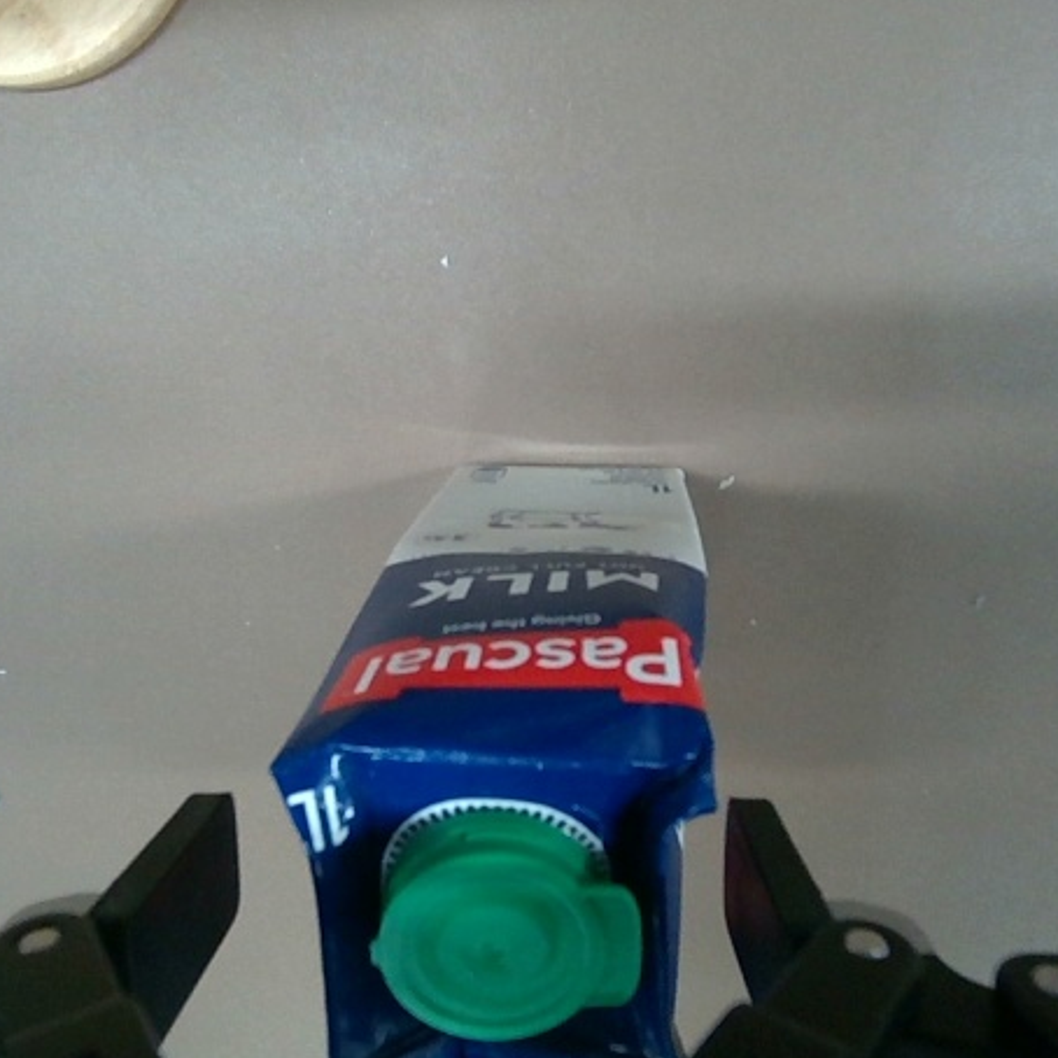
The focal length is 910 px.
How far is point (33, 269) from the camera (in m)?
0.30
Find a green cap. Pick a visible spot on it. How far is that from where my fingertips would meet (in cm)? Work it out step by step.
Where the fingertips would meet: pixel (479, 857), depth: about 16.4 cm
Green cap: pixel (506, 935), depth: about 11.5 cm
Forward = object depth - fingertip depth = 11.5 - 16.4 = -4.9 cm
Right of the fingertips: about 0.7 cm
Down from the fingertips: about -0.9 cm
Total distance = sqrt(forward^2 + right^2 + down^2) = sqrt((-4.9)^2 + 0.7^2 + (-0.9)^2) = 5.0 cm
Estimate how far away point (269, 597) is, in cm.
32.1
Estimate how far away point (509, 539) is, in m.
0.20
